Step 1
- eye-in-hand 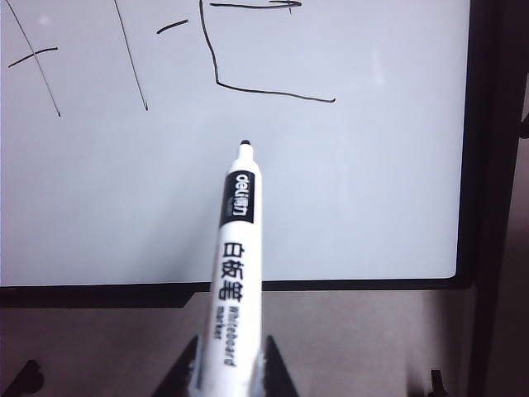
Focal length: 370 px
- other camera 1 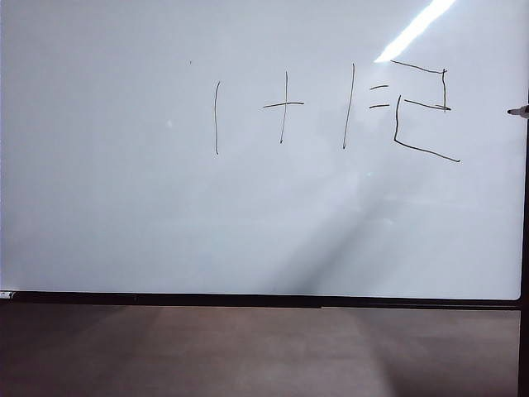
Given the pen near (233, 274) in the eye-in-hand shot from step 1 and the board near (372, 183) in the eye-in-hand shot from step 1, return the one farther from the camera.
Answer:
The board, by depth.
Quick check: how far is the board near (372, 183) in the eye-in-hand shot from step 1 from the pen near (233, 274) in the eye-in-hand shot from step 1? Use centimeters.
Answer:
My estimate is 28.0 cm.
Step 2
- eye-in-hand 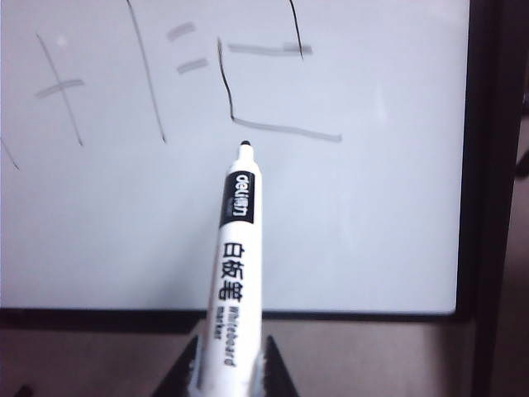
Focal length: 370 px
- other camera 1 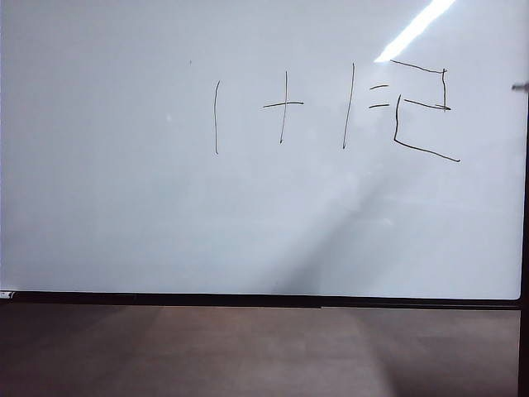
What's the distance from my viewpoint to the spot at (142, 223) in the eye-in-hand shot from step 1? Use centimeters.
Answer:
That's 44.0 cm.
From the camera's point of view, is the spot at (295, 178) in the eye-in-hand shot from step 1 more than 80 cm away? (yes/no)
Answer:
no
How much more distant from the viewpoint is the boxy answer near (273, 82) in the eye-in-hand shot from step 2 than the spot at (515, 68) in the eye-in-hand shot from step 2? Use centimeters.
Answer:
Estimated 5.4 cm.
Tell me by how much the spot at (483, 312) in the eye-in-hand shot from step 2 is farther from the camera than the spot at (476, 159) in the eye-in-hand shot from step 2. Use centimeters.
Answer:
Depth difference is 6.6 cm.
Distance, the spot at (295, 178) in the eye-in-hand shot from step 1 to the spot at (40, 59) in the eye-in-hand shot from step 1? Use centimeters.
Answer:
Straight line: 26.1 cm.
